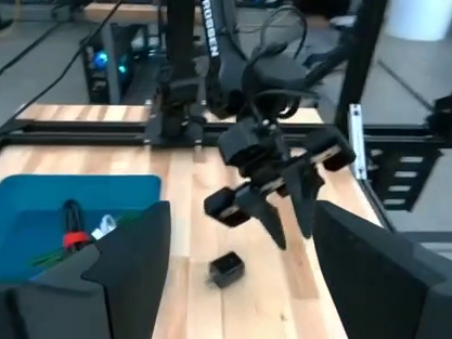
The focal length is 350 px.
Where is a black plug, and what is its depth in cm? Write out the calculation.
Position in the image: (226, 268)
Edges: (209, 278), (242, 262)
Apparent span = sqrt((242 - 209)^2 + (278 - 262)^2) = 37 px
Real span: about 5.0 cm
Distance from the camera = focal length * real span / apparent span = 350 * 5.0 / 37 = 47.3 cm
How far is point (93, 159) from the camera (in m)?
0.72
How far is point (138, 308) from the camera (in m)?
0.07
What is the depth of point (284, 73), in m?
0.42
